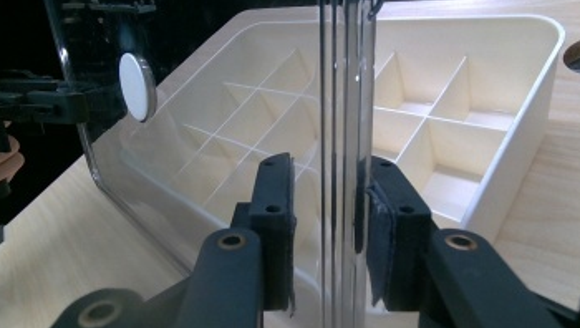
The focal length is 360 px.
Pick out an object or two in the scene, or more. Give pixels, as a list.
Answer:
- knob (138, 86)

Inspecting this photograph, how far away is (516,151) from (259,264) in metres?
0.170

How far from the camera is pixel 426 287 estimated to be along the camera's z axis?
7.3cm

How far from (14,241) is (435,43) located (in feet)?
1.765

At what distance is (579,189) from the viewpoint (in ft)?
0.681

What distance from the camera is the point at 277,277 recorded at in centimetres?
7.5

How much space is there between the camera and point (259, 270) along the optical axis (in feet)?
0.201

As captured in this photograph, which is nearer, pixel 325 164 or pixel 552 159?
pixel 325 164

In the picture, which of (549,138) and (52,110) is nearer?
(549,138)

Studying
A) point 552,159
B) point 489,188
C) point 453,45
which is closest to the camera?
point 489,188

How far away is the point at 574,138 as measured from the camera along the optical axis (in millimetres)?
229

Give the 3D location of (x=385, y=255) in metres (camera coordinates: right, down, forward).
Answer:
(0.020, 0.019, 0.076)

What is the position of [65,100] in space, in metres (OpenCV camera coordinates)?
(-0.168, -0.048, 0.269)

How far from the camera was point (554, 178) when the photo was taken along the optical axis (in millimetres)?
218

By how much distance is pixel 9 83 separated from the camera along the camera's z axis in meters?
0.297

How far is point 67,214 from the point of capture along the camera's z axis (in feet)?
1.477

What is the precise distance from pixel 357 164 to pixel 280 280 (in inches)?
1.15

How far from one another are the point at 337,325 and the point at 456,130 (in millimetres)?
169
